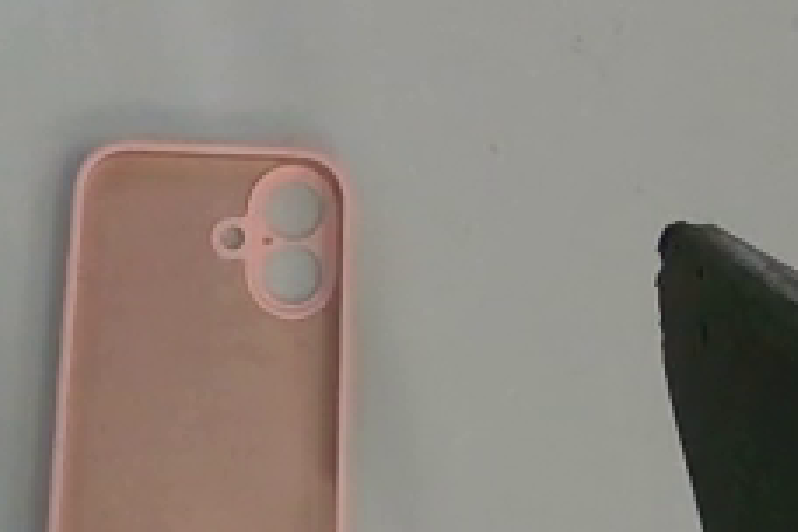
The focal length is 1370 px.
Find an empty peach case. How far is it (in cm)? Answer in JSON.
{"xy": [190, 505], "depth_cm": 35.3}
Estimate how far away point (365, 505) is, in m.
0.356
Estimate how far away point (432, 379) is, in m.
0.365
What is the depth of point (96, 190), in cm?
37.4
